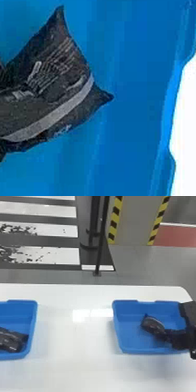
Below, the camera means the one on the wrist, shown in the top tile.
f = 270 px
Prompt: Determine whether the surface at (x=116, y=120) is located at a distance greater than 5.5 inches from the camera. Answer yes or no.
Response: yes

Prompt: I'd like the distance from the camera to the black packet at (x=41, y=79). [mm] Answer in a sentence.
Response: Along the camera's viewing axis, the black packet at (x=41, y=79) is 185 millimeters out.

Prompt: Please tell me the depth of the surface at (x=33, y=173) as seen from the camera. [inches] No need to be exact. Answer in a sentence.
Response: Looking through the camera, the surface at (x=33, y=173) is about 9 inches away.

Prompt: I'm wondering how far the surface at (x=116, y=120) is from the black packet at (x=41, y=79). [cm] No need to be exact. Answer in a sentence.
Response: Measured in 3D, the distance from the black packet at (x=41, y=79) to the surface at (x=116, y=120) is 9 centimeters.

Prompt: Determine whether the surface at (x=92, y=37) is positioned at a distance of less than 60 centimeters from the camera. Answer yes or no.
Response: yes

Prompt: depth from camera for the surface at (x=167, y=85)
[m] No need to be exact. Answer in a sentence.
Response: The range from the camera to the surface at (x=167, y=85) is 0.23 meters.

